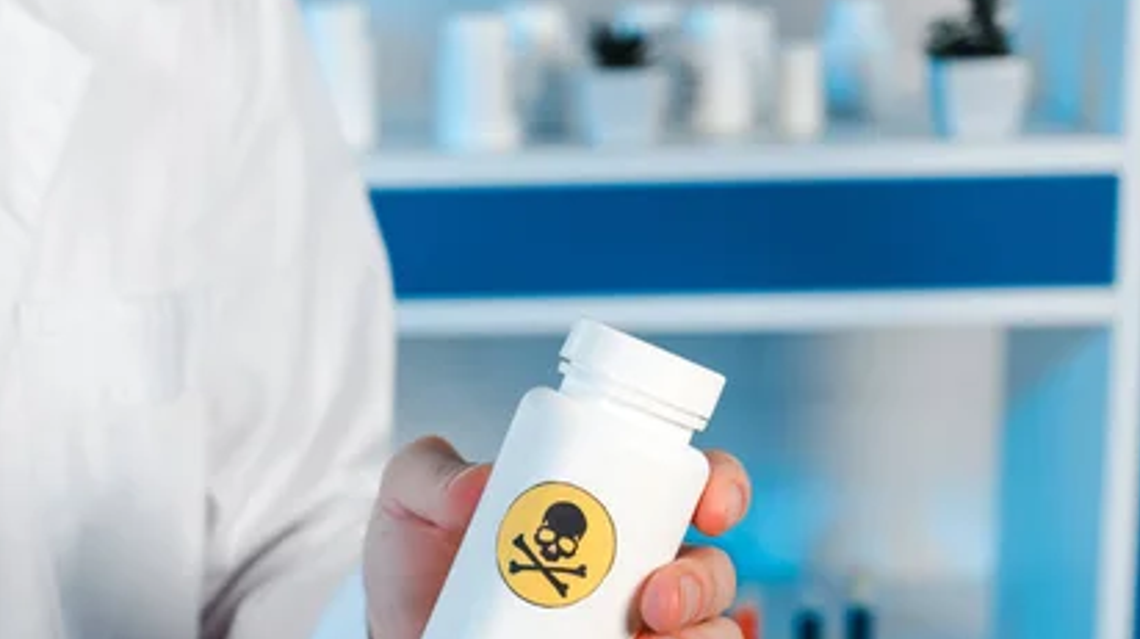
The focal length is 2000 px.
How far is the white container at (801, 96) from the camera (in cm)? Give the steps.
Edge pixels: (801, 40), (800, 140)
Actual size ≈ 9.3 cm
Size in pixels = √((801 − 800)² + (140 − 40)²) = 100 px
Depth = focal length × actual size ÷ size in pixels = 2000 × 9.3 ÷ 100 = 186.0 cm
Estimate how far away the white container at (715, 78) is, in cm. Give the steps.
Edge pixels: (716, 1), (725, 137)
Actual size ≈ 12.6 cm
Size in pixels = √((725 − 716)² + (137 − 1)²) = 136 px
Depth = focal length × actual size ÷ size in pixels = 2000 × 12.6 ÷ 136 = 185.3 cm
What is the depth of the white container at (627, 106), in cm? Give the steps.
Edge pixels: (573, 105), (668, 105)
Actual size ≈ 8.6 cm
Size in pixels = 668 − 573 = 95 px
Depth = focal length × actual size ÷ size in pixels = 2000 × 8.6 ÷ 95 = 181.1 cm
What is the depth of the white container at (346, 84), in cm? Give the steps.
Edge pixels: (330, 0), (370, 149)
Actual size ≈ 14.3 cm
Size in pixels = √((370 − 330)² + (149 − 0)²) = 154 px
Depth = focal length × actual size ÷ size in pixels = 2000 × 14.3 ÷ 154 = 185.7 cm
